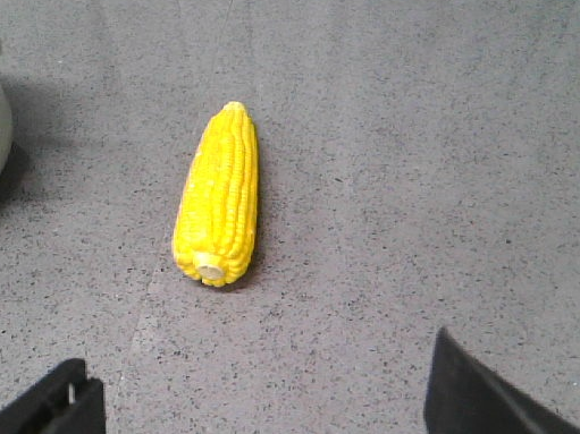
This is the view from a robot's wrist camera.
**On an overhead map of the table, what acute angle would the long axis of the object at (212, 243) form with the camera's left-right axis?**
87 deg

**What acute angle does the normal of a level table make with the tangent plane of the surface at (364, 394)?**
90 deg

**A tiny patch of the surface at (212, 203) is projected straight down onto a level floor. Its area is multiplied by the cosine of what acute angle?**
3 deg

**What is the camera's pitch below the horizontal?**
45 deg

